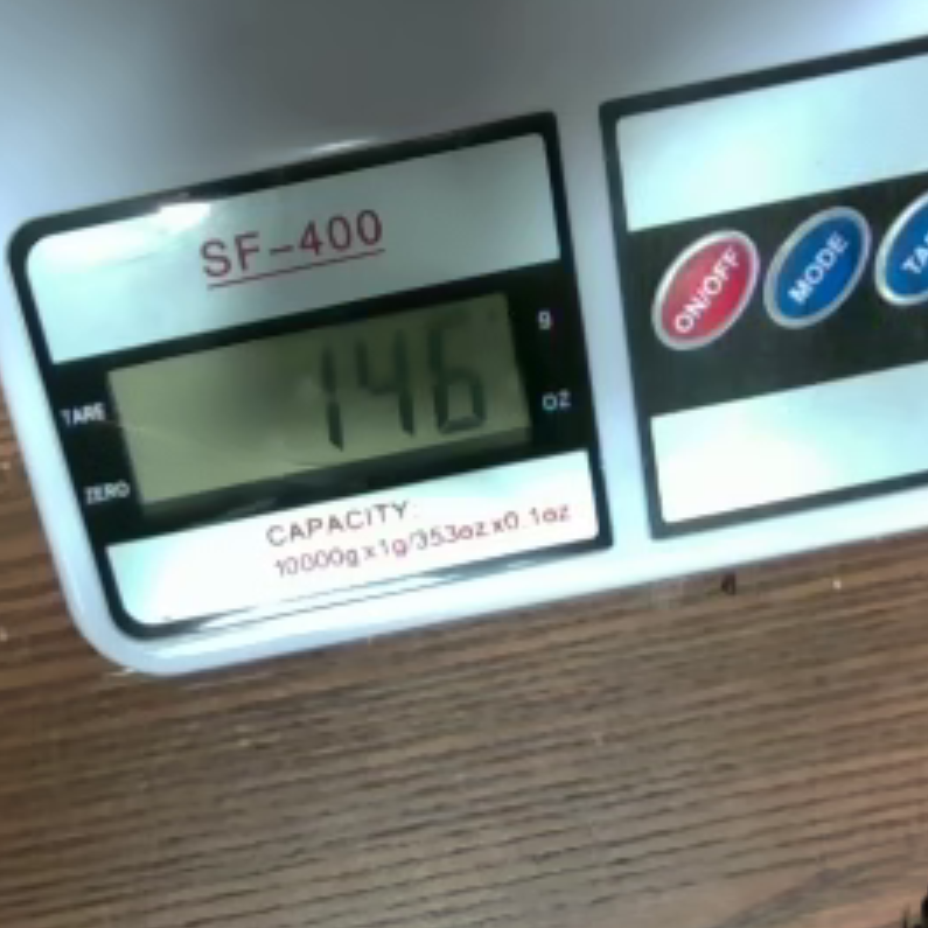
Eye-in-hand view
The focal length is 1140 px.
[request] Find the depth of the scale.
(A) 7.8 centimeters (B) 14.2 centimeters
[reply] B
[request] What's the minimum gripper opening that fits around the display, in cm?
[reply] 1.8 centimeters
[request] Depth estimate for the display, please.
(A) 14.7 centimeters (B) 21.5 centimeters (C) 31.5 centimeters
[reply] A
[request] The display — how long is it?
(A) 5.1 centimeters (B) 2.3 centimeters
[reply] A
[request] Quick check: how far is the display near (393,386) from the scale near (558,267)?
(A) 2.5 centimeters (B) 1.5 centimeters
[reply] A
